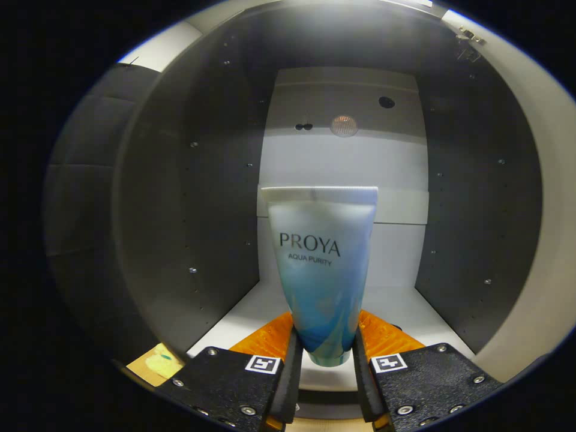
real distance the pale strip seen at (402, 207) to the round light seen at (344, 125): 0.221 m
point (345, 144)–the cabinet seen at (222, 198) distance: 0.251 m
depth reading for point (451, 260): 0.210 m
point (197, 300) distance to camera: 0.207 m
depth of the round light seen at (344, 125): 0.349 m
line length point (451, 260) to point (293, 198): 0.287 m
closer to viewer the cabinet seen at (222, 198) vs the pale strip seen at (402, 207): the cabinet
depth to point (386, 305): 0.278 m
